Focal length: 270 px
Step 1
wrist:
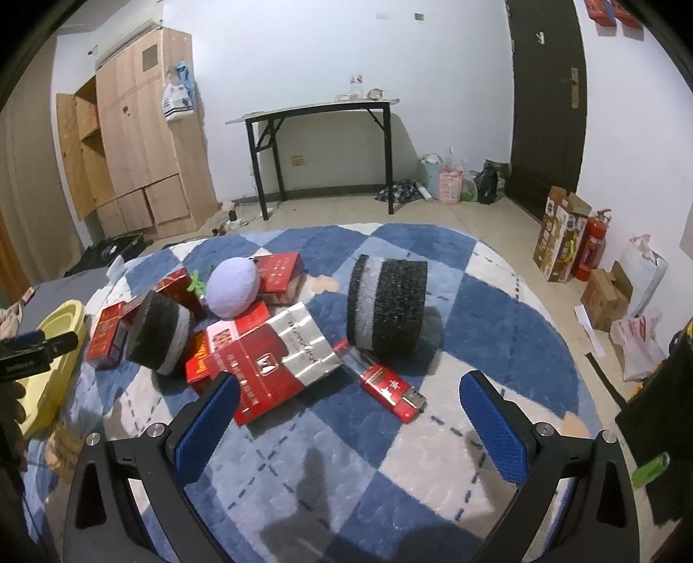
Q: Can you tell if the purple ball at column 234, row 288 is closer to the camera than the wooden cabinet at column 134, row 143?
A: yes
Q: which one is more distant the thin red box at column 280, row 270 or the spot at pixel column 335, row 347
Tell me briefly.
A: Farther: the thin red box at column 280, row 270
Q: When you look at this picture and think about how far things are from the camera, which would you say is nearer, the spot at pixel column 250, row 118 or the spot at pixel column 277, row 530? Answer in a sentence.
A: The nearer one is the spot at pixel column 277, row 530.
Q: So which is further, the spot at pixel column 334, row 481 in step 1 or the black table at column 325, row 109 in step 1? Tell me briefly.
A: It's the black table at column 325, row 109 in step 1.
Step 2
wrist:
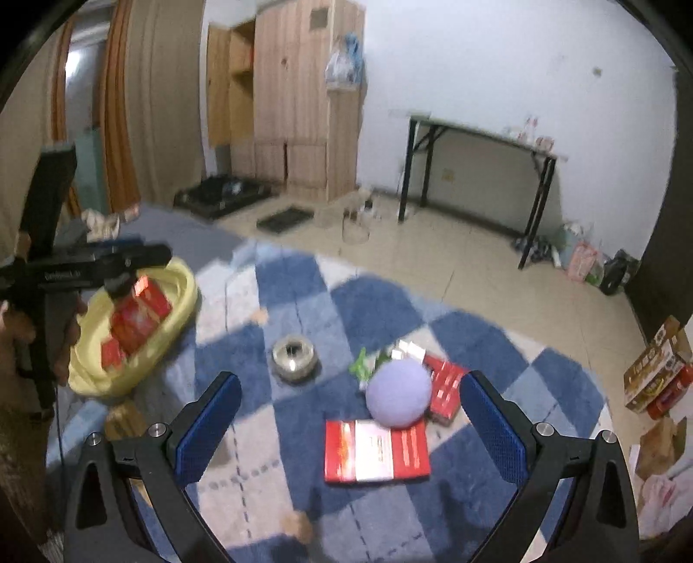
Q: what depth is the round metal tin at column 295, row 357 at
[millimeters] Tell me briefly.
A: I'd estimate 282 mm.
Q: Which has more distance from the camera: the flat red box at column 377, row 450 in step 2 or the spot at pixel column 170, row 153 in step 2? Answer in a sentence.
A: The farther one is the spot at pixel column 170, row 153 in step 2.
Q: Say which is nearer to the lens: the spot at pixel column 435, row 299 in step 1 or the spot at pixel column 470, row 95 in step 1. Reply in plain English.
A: The spot at pixel column 435, row 299 in step 1, I think.
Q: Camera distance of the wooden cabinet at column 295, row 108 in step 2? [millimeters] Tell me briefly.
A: The depth is 1657 mm.
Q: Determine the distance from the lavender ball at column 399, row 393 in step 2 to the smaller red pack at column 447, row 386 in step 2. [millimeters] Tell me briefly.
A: Looks like 57 mm.
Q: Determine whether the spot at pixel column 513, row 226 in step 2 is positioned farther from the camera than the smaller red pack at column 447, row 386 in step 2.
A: yes
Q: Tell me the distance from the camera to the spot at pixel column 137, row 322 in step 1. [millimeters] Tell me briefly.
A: About 232 mm.
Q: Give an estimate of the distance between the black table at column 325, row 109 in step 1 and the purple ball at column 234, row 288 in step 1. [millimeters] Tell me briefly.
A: Approximately 1571 mm.
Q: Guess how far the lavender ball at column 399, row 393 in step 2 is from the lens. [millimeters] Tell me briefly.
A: 213 mm.
